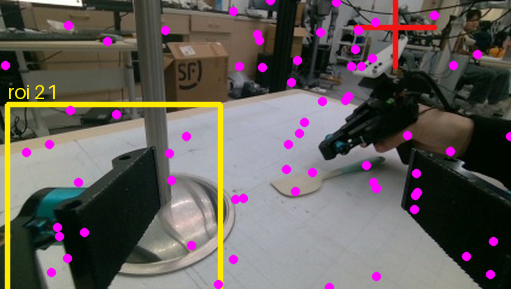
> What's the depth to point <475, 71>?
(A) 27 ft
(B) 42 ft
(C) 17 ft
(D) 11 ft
(D) 11 ft
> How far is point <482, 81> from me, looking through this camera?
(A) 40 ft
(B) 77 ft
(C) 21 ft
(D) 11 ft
(D) 11 ft
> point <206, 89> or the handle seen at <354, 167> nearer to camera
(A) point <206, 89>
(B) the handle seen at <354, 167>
(B) the handle seen at <354, 167>
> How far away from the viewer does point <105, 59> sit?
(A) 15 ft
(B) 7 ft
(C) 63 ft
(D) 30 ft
(B) 7 ft
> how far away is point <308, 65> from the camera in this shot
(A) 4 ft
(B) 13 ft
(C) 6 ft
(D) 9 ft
(B) 13 ft
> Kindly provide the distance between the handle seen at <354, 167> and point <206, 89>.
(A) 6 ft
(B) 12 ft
(A) 6 ft
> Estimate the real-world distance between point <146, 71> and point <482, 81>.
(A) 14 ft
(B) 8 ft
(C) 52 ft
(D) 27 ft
(A) 14 ft
